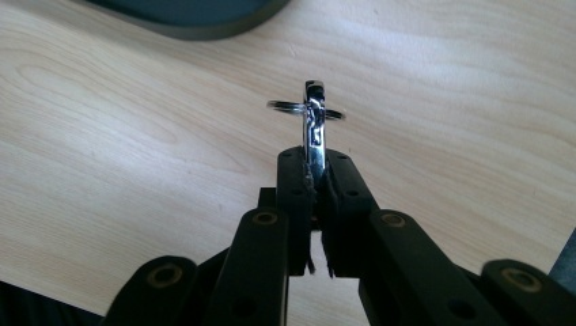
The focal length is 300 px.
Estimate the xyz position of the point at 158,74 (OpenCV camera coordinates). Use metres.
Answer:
(-0.081, -0.056, 0.185)

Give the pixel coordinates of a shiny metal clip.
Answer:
(313, 125)

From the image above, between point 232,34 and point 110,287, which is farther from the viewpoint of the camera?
point 110,287

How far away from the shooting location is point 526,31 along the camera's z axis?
0.187 meters

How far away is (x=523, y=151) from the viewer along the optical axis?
0.651 ft

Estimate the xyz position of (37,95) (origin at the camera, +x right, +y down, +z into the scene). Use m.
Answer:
(-0.157, -0.042, 0.184)

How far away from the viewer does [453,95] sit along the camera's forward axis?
191mm

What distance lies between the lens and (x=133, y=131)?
0.622 ft

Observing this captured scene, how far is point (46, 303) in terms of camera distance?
0.227 metres

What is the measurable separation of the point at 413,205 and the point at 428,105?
68 millimetres

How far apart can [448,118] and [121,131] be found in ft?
0.699

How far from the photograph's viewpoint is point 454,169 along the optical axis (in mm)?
199

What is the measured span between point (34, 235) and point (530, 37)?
0.351 meters

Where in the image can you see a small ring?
(287,106)

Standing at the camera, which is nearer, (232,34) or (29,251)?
(232,34)

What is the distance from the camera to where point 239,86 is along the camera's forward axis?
7.35 inches

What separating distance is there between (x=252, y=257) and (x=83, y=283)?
20.7cm

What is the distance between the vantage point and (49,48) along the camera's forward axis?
0.592 feet
